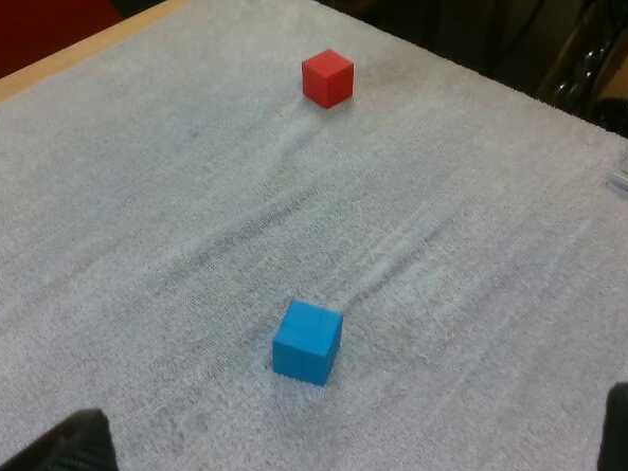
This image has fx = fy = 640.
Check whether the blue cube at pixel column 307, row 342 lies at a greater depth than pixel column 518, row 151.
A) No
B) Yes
A
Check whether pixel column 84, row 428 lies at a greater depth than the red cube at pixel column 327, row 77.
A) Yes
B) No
B
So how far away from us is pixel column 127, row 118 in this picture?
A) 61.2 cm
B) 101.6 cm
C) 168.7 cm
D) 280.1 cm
A
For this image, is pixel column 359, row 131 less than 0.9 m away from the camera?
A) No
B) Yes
B
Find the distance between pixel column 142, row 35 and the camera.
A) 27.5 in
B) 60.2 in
A
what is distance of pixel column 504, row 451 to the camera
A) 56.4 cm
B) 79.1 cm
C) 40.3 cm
C
